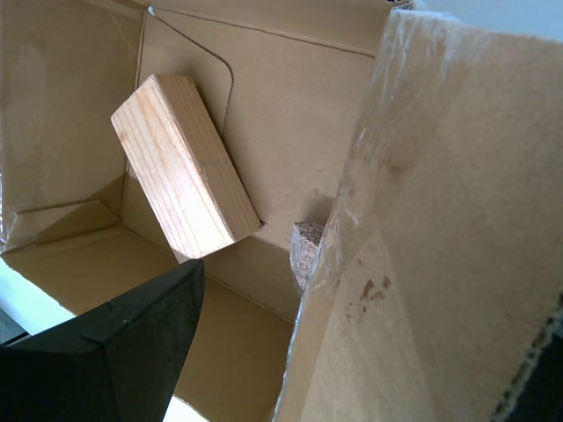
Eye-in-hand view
What's the distance from my viewpoint to pixel (x=344, y=32)?
Answer:
That's 21.0 cm.
What's the distance from my viewpoint to pixel (x=118, y=275)?
Answer:
That's 26.5 cm.
What's the distance from my viewpoint to pixel (x=466, y=185)?
Answer:
That's 6.1 cm.
What's the distance from my viewpoint to pixel (x=18, y=35)?
Answer:
That's 21.1 cm.
